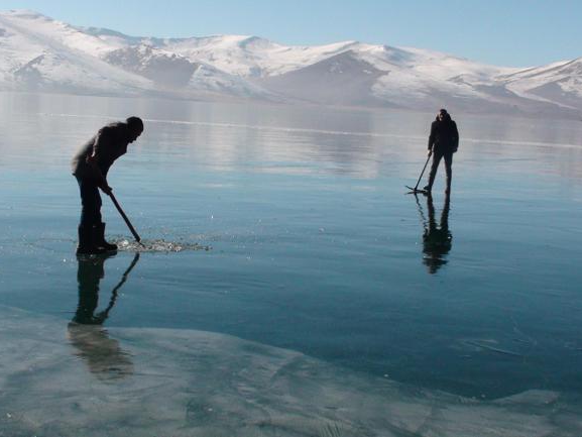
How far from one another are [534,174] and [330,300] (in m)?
15.4

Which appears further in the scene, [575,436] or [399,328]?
[399,328]

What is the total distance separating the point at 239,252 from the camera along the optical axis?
368 inches

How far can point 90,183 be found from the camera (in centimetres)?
887

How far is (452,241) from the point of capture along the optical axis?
1070 centimetres

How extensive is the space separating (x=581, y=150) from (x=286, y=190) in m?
23.7

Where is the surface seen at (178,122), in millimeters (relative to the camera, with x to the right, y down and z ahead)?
(-6761, -5734, 51473)

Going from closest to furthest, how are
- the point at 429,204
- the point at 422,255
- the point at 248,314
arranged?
the point at 248,314 < the point at 422,255 < the point at 429,204

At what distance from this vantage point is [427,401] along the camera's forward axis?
5.00 metres

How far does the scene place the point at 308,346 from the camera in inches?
234

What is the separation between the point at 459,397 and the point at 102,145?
511 centimetres

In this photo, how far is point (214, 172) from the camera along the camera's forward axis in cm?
1846

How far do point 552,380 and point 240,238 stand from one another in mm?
5374

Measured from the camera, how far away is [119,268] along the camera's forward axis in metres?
8.31

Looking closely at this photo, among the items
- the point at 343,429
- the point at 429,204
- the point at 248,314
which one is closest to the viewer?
the point at 343,429

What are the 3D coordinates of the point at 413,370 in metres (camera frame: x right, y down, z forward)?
(0.78, 0.97, 5.51)

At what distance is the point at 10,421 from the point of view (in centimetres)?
440

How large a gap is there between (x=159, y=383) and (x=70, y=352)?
2.64ft

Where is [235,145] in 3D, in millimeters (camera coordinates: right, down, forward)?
(-1856, -2429, 28774)

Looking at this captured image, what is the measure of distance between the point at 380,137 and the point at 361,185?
1001 inches

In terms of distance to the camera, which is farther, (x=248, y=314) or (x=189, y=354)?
(x=248, y=314)

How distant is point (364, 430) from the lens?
455 centimetres

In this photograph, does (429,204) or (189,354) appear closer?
(189,354)
